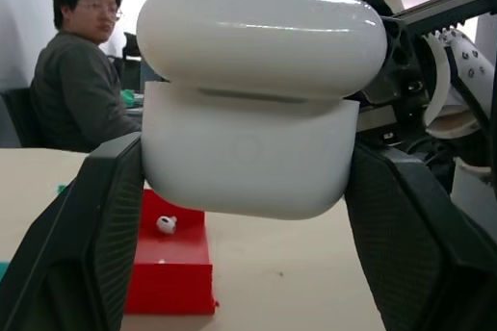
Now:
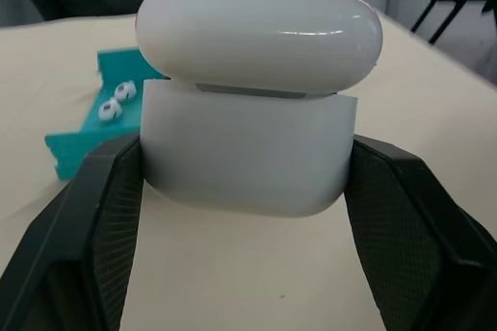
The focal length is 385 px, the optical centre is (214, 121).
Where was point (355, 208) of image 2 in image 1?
on the gripper
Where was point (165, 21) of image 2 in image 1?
moved
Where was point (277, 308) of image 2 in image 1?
out of view
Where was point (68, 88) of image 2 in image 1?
[23, 215]
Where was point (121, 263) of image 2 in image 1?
on the gripper
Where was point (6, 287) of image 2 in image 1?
on the gripper
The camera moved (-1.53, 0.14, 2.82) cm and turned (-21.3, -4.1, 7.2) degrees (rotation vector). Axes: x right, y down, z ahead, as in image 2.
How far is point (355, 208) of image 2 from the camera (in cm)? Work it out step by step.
In image 1: it moves with the camera, so can't triangulate
Depth ≈ 9.1 cm
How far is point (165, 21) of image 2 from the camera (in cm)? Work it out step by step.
In image 1: it moved, so can't triangulate
Depth ≈ 8.0 cm
